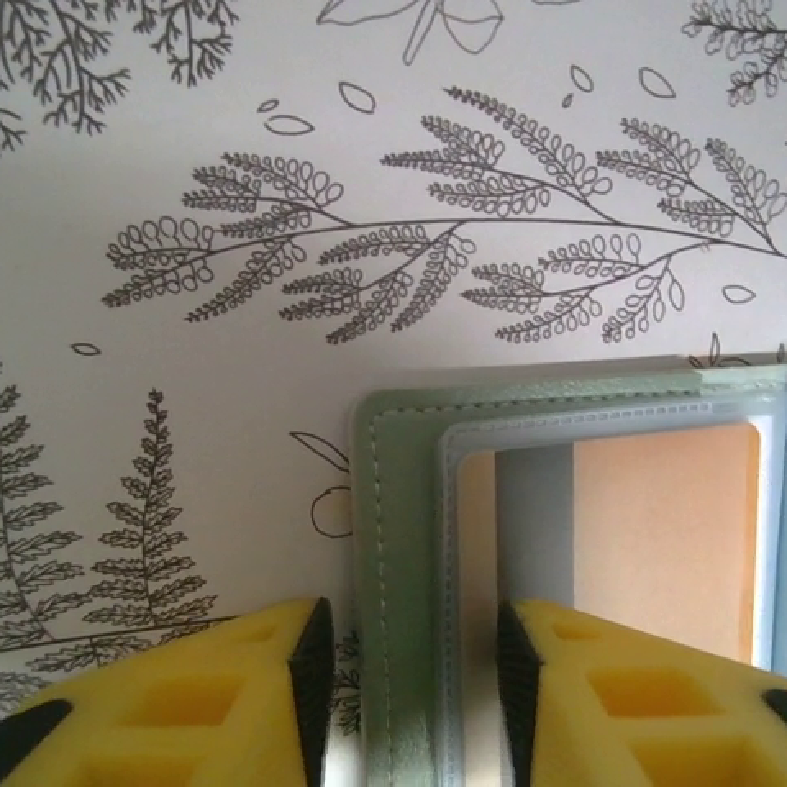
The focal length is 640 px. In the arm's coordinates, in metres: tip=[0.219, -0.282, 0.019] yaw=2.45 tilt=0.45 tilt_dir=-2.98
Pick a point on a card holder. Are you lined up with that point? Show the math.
Card holder: pixel (425, 623)
Going straight down, the gripper lands at: (414, 625)
Offset right in the image ~ 0.001 m
Offset up in the image ~ 0.000 m
Image right, in the arm's axes = (cos(yaw), sin(yaw)) = (cos(2.45), sin(2.45)) = (-0.770, 0.638)
Image up, in the arm's axes = (-sin(yaw), cos(yaw)) = (-0.638, -0.770)
Move = offset right * image right + offset up * image up = 0.001 * (-0.770, 0.638) + 0.000 * (-0.638, -0.770) = (-0.001, 0.001) m
New position = tip + move = (0.219, -0.282) + (-0.001, 0.001) = (0.218, -0.281) m
Length of the move = sqrt((-0.001)**2 + 0.001**2) = 0.001 m
Lined up (within 0.02 m)? 0.001 < 0.02, so yes
